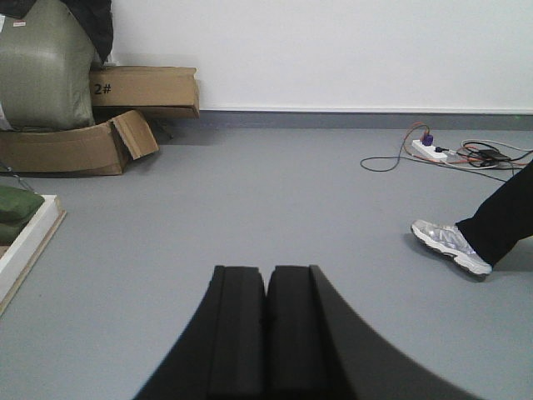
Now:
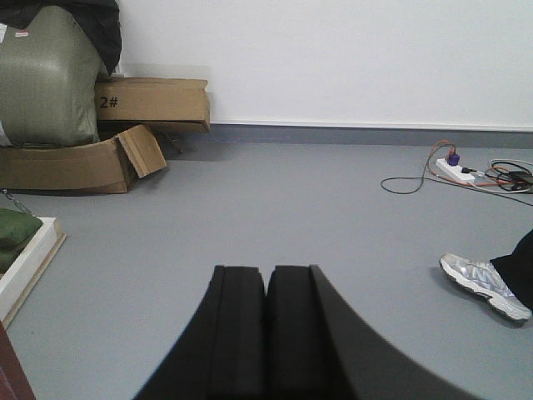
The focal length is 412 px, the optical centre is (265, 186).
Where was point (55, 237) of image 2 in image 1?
[56, 213]
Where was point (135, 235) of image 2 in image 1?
[131, 211]
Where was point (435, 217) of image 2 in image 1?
[410, 191]
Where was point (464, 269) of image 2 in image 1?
[432, 232]
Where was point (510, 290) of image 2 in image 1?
[473, 248]
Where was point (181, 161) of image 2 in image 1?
[172, 145]
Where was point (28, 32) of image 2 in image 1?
[26, 21]
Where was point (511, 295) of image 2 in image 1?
[473, 252]
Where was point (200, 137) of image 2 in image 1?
[189, 123]
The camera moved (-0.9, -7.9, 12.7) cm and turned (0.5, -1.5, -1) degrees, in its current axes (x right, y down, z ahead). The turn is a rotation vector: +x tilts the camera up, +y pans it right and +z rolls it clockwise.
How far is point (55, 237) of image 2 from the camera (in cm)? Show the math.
Same point in image 1: (56, 213)
Lens distortion: small
Corrected for the turn = (56, 213) rotated by (-0.5, 1.5, 1) degrees = (69, 213)
Parallax in y = 213 - 237 = -24 px
Pixels from centre = 213 - 186 = 27 px
Depth = (focal length * move down - pixels from centre * move ahead) / parallax = (412 * (-7.9) - 27 * 12.7) / (-24) = (-3254.8 - 342.9) / (-24) = -3597.7 / (-24) = 149.9 cm
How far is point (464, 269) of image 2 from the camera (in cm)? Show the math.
Same point in image 1: (432, 232)
Lens distortion: small
Corrected for the turn = (432, 232) rotated by (-0.5, 1.5, 1) degrees = (444, 239)
Parallax in y = 239 - 269 = -30 px
Pixels from centre = 239 - 186 = 53 px
Depth = (focal length * move down - pixels from centre * move ahead) / parallax = (412 * (-7.9) - 53 * 12.7) / (-30) = (-3254.8 - 673.1) / (-30) = -3927.9 / (-30) = 130.9 cm
